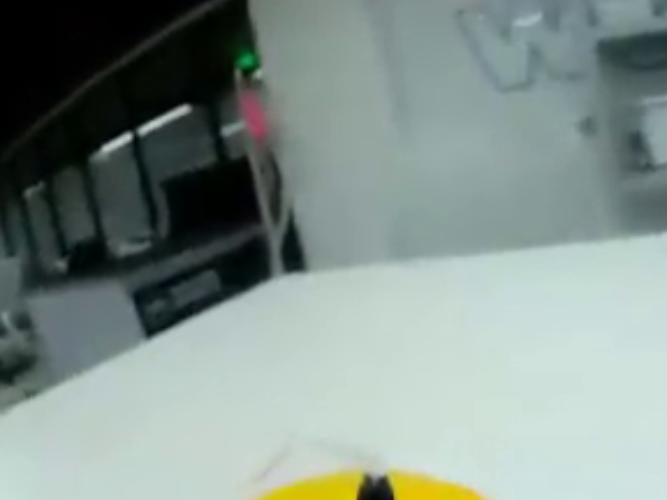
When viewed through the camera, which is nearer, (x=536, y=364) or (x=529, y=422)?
(x=529, y=422)

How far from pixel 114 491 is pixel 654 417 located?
1.256ft

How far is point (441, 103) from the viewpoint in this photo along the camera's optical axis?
2.208 meters

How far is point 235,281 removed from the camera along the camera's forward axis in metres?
2.374

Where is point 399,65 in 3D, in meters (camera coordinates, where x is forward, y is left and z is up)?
(2.260, -0.316, 0.898)

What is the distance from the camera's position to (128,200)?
3623 millimetres

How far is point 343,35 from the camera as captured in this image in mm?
2295

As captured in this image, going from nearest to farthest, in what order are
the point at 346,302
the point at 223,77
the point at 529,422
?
the point at 529,422
the point at 346,302
the point at 223,77

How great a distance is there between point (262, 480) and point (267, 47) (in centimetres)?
251.0

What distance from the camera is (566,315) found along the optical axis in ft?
1.472

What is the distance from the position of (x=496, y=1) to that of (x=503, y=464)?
2283 millimetres

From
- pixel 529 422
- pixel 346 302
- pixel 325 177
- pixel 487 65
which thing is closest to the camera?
pixel 529 422

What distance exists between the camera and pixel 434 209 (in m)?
2.298

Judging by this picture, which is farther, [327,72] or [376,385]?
[327,72]

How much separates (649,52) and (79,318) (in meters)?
2.833

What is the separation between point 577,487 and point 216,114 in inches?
129.31

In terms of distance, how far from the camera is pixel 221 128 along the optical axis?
10.498 ft

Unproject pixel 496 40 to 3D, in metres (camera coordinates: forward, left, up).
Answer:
(2.050, -0.752, 0.980)

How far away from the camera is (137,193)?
11.742ft

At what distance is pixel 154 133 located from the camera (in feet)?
11.227

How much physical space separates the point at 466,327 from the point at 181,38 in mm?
3343

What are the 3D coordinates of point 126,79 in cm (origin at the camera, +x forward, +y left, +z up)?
(341.7, 162.4, 131.5)
